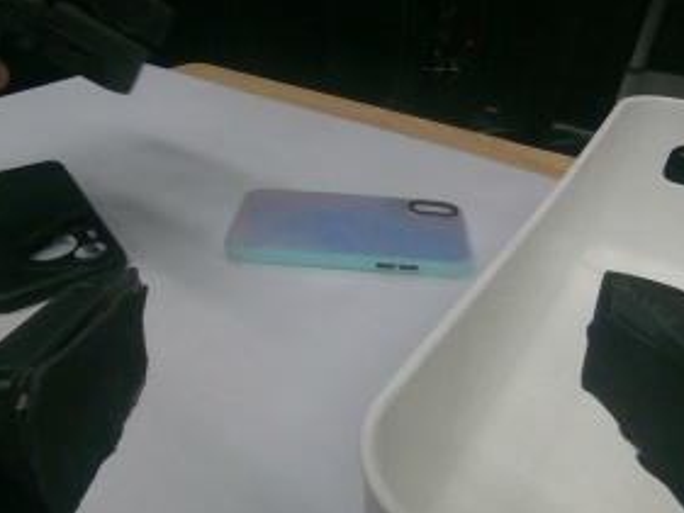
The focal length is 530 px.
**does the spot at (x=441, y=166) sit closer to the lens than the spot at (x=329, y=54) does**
Yes

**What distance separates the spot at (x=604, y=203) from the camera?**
About 11.9 in

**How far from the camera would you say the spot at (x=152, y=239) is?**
About 12.9 in

